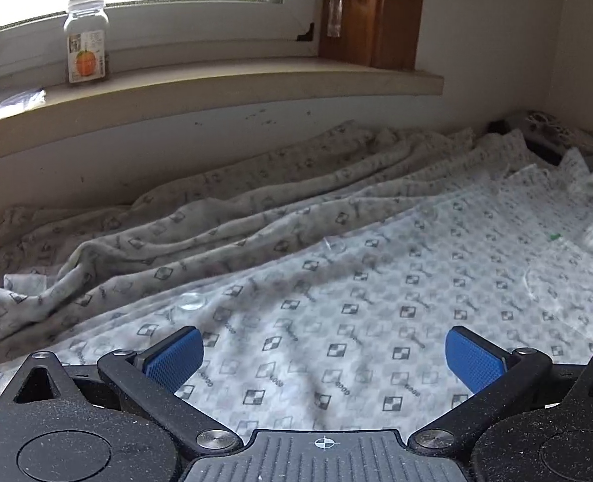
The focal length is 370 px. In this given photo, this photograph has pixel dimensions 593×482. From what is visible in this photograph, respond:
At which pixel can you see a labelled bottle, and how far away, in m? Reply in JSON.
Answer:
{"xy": [87, 40], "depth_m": 0.258}

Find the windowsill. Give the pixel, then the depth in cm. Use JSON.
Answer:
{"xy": [226, 82], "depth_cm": 28.8}

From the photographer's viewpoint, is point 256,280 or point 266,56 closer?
point 256,280

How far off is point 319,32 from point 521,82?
1.577 ft

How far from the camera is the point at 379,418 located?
0.156 metres

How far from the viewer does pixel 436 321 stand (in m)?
0.212

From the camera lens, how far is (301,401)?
0.164 meters

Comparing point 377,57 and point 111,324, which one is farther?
point 377,57

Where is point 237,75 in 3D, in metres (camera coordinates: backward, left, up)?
(-0.291, 0.051, 0.139)

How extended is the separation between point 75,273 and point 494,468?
0.228 metres

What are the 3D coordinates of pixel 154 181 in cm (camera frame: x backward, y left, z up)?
(-33.0, 13.4, 5.5)

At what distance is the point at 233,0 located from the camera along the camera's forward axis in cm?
37.2

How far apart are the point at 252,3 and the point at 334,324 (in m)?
0.384

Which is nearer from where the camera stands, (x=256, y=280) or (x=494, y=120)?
(x=256, y=280)

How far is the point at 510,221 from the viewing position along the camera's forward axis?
12.88 inches

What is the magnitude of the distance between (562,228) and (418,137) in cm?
22.3

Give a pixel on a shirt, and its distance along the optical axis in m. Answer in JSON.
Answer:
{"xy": [366, 296], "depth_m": 0.228}

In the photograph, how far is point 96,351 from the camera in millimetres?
173

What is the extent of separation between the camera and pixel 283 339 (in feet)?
0.644

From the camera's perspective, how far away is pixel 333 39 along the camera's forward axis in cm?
43.2
